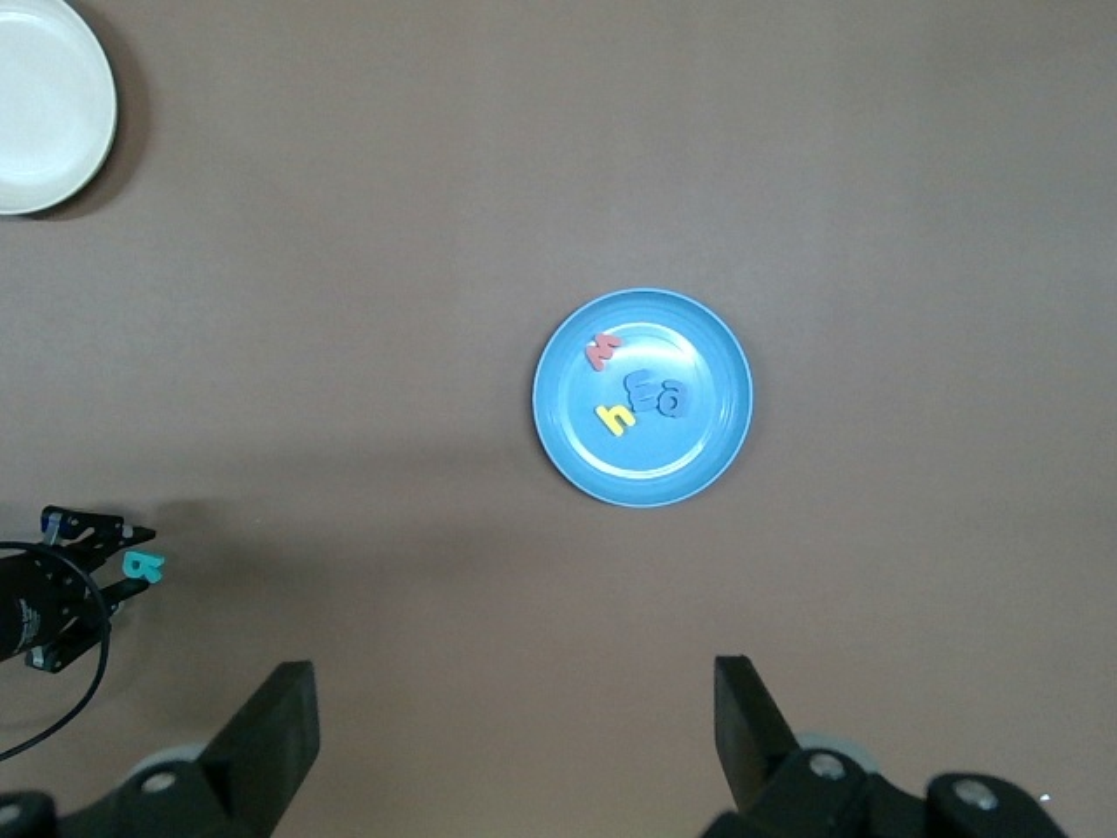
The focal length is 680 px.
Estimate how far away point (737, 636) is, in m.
0.65
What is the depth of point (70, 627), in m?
0.53
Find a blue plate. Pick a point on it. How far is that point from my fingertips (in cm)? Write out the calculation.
Where the fingertips would meet: at (517, 667), depth ~ 16.4 cm
Blue plate: at (641, 397), depth ~ 62.6 cm
Forward = object depth - fingertip depth = 62.6 - 16.4 = 46.2 cm
Right of the fingertips ~ 8.4 cm
Down from the fingertips ~ -8.3 cm
Distance = sqrt(forward**2 + right**2 + down**2) = sqrt(46.2**2 + 8.4**2 + (-8.3)**2) = 47.7 cm
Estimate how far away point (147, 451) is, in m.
0.63
